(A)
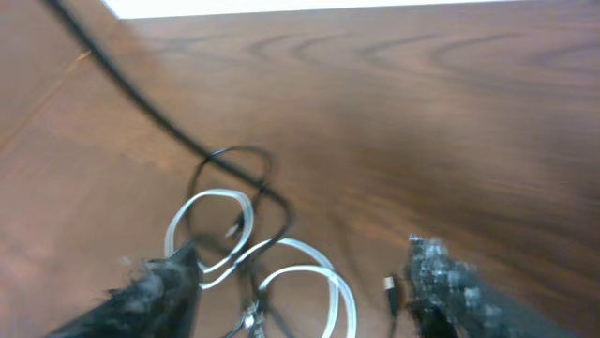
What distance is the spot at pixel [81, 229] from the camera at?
436 mm.

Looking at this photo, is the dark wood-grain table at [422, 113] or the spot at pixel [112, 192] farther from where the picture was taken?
The spot at pixel [112, 192].

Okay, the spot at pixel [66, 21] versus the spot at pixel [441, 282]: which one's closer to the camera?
The spot at pixel [441, 282].

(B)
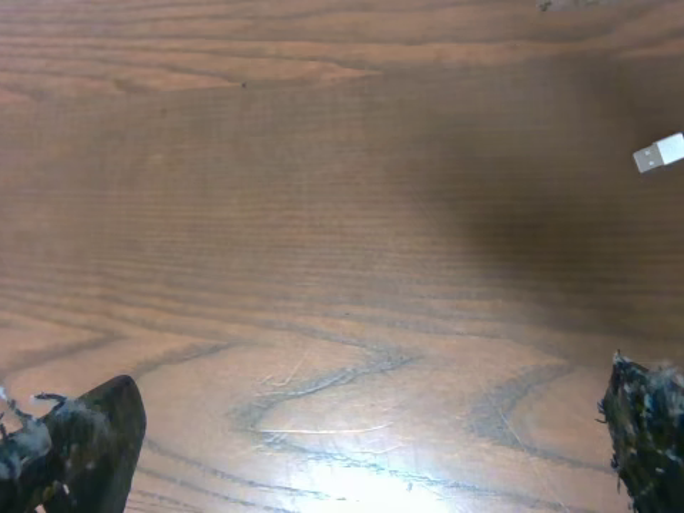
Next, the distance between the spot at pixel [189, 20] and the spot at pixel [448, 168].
232 mm.

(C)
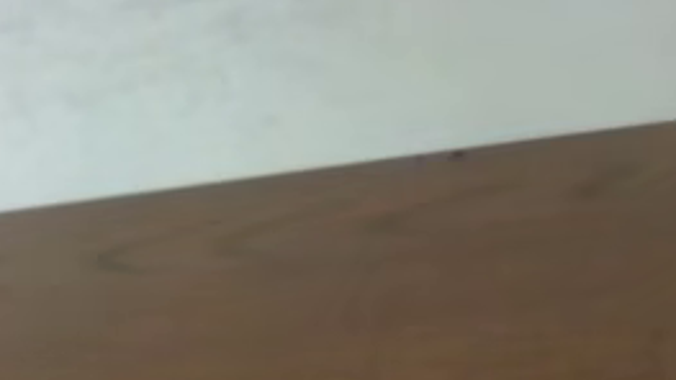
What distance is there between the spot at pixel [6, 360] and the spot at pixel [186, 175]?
212 mm.

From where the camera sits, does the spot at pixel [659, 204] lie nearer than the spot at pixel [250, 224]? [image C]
Yes.

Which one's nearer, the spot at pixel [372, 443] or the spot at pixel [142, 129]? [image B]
The spot at pixel [372, 443].

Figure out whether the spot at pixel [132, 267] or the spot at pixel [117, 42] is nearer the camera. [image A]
The spot at pixel [132, 267].

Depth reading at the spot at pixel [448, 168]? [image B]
278 mm.

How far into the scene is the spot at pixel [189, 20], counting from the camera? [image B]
353 mm.

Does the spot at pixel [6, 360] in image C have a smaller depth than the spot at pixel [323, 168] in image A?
No.

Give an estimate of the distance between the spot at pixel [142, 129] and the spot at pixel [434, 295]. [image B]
242 mm.

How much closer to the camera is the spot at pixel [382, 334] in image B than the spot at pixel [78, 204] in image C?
427 mm.

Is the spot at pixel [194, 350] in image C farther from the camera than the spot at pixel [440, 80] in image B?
Yes.

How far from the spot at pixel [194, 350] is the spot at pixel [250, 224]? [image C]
140 mm.

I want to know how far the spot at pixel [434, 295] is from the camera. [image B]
263 mm.

